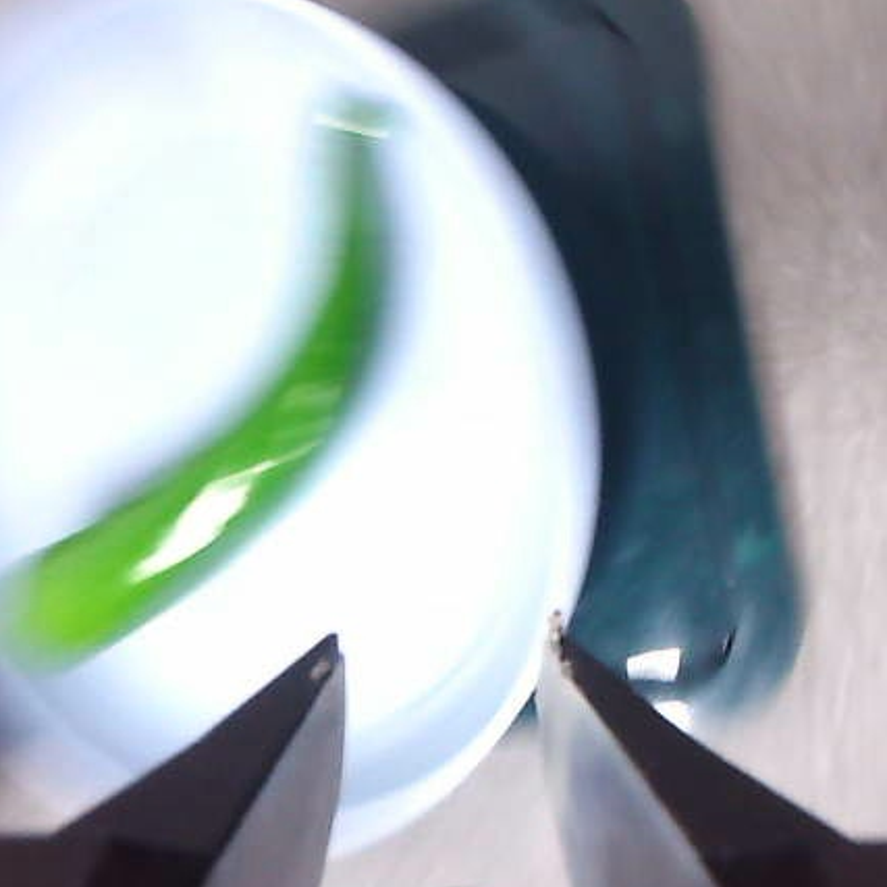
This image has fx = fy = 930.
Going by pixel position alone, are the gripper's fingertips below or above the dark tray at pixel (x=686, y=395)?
below
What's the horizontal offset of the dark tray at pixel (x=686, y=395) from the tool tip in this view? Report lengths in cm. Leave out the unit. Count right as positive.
5.0
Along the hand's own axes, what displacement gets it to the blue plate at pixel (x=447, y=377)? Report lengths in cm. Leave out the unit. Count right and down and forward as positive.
0.0, -1.6, 10.2
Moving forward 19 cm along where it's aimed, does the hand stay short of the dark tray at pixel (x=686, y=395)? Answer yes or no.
no
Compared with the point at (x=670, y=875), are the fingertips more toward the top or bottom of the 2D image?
top
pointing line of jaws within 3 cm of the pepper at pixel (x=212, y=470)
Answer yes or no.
no
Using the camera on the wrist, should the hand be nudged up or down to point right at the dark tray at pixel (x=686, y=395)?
up
